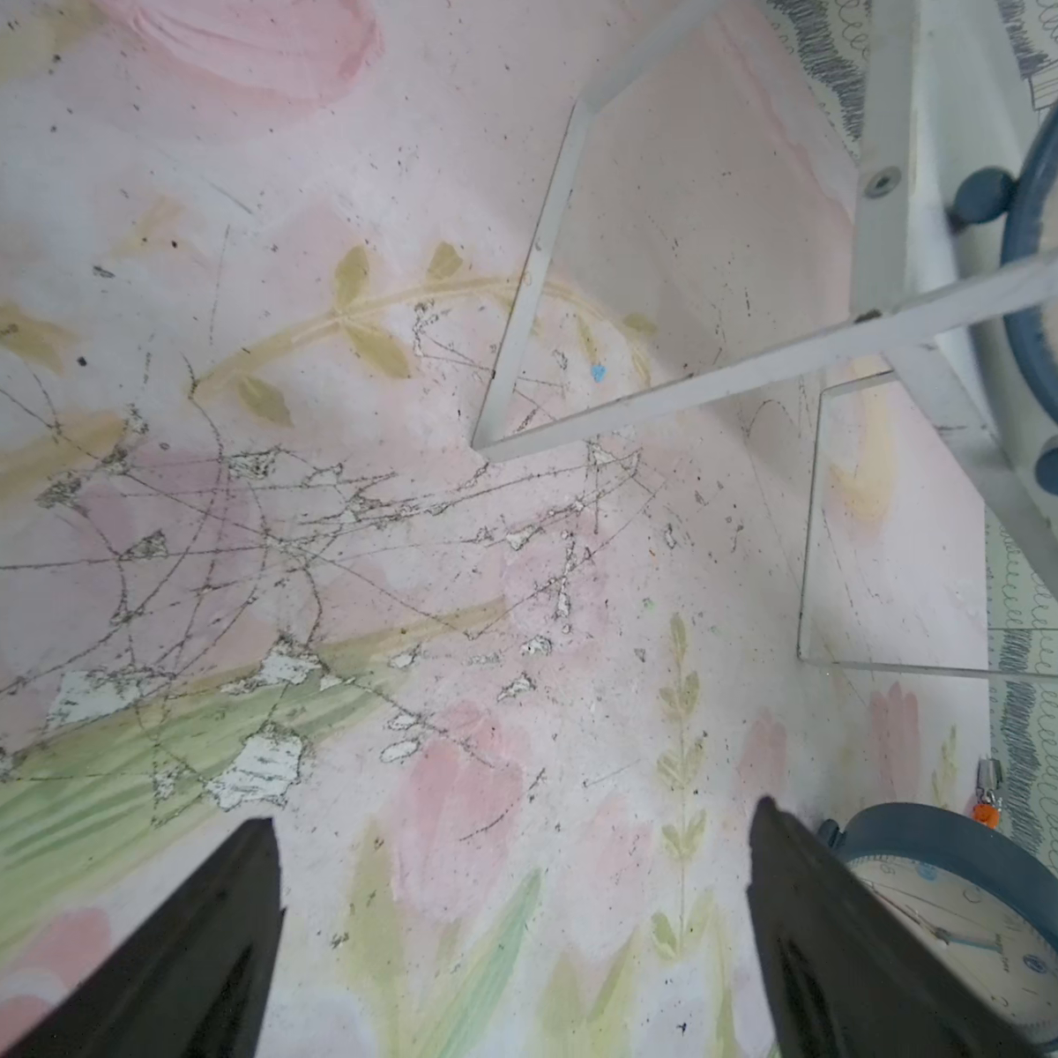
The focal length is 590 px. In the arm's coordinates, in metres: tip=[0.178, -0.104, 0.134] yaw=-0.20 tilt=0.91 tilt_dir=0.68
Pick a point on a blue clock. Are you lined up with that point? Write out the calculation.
Blue clock: at (973, 894)
Going straight down, the gripper lands at: (272, 743)
Gap right in the image ≈ 0.336 m
Gap up in the image ≈ -0.095 m
Image right, in the arm's axes = (cos(yaw), sin(yaw)) = (cos(-0.20), sin(-0.20)) = (0.980, -0.199)
Image up, in the arm's axes = (-sin(yaw), cos(yaw)) = (0.199, 0.980)
Move = gap right × image right + gap up × image up = 0.336 × (0.980, -0.199) + (-0.095) × (0.199, 0.980) = (0.310, -0.160) m
Goal = tip + move = (0.178, -0.104) + (0.310, -0.160) = (0.488, -0.264) m
Length of the move = √(0.310² + (-0.160)²) = 0.349 m
Lined up (within 0.02 m)? 0.349 ≥ 0.02, so no
